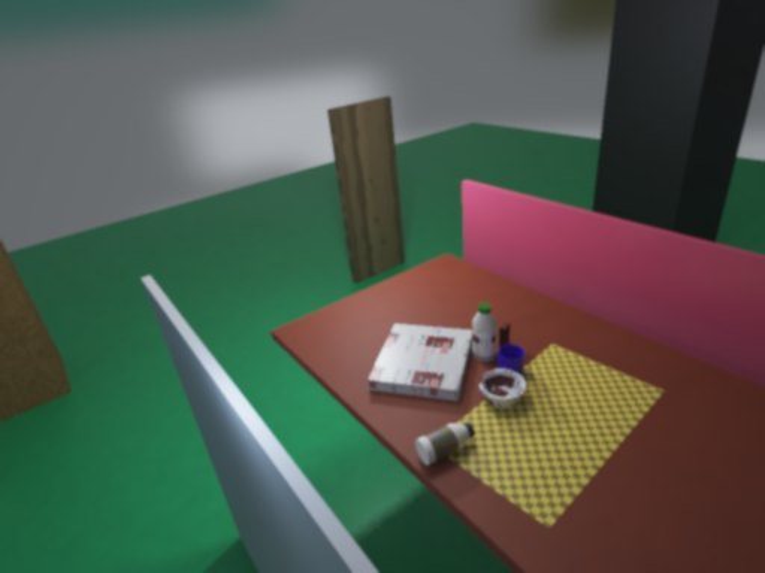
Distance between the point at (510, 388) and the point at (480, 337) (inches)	5.4
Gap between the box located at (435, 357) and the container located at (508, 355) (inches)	2.9
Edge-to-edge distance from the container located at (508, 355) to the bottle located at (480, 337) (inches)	1.1
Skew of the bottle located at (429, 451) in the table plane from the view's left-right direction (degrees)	27
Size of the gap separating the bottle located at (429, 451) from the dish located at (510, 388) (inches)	3.4
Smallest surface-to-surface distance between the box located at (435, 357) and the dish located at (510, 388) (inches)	1.7
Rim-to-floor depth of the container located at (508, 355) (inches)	2.0
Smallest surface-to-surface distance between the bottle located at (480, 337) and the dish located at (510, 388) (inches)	3.2
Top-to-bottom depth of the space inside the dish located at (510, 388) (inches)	1.4
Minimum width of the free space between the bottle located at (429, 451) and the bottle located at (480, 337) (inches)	9.4
